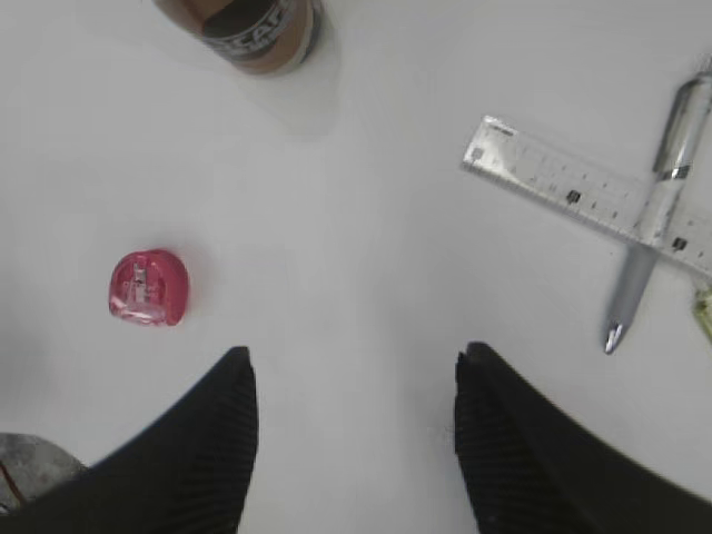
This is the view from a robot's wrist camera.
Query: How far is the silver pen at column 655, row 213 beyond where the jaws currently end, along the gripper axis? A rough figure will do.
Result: ~13 cm
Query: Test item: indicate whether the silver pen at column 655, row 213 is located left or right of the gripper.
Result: Right
